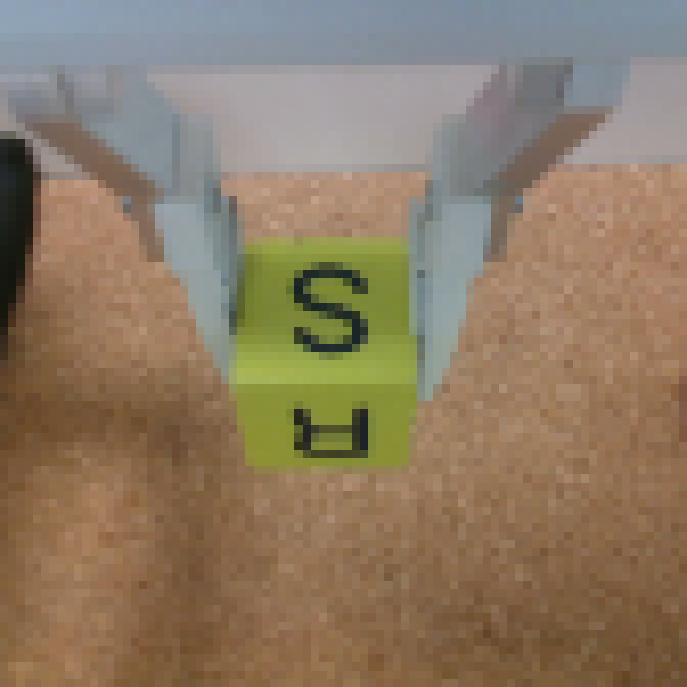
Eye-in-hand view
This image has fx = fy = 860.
Query: Determine whether pixel <192, 396> or pixel <290, 633> is closer to the camera. Reply in plain English.
Result: The closer one is pixel <290, 633>.
Query: How far is the yellow block @ <314, 347> from pixel <69, 429>? Reply in plain English.
Result: I get 23.8 centimetres.
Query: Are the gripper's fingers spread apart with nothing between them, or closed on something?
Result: closed on something
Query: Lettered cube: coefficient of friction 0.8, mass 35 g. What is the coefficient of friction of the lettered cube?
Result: The lettered cube's coefficient of friction is 0.8.
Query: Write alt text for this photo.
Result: A robot gripper holds a yellow-green lettered cube above a speckled brown surface.
Query: Relative to the camera, is the yellow block @ <314, 347> farther off than pixel <576, 388>?
Result: no
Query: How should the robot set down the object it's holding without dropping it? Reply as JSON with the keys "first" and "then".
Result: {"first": "lower it gently until it rests on the surface", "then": "open the fingers slowly and back away"}
Query: I'd like the distance from the camera to pixel <290, 110>. Reply in plain English.
Result: Pixel <290, 110> sits about 45.6 centimetres away.
